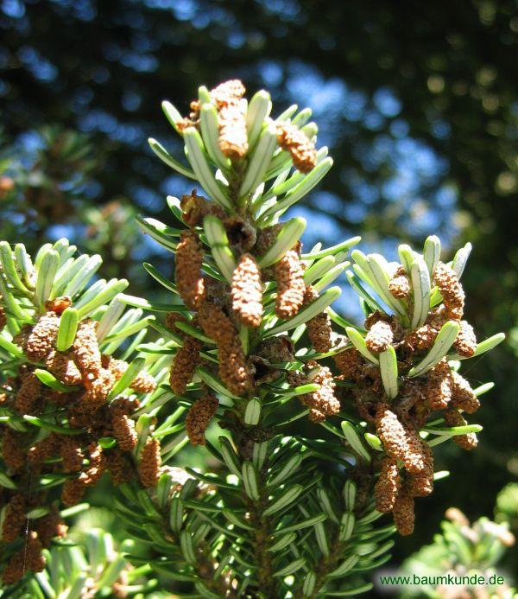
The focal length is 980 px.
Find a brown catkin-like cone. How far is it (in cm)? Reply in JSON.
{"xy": [190, 270], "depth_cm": 17.6}
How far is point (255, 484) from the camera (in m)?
0.198
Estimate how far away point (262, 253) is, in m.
0.185
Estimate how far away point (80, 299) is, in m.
0.208
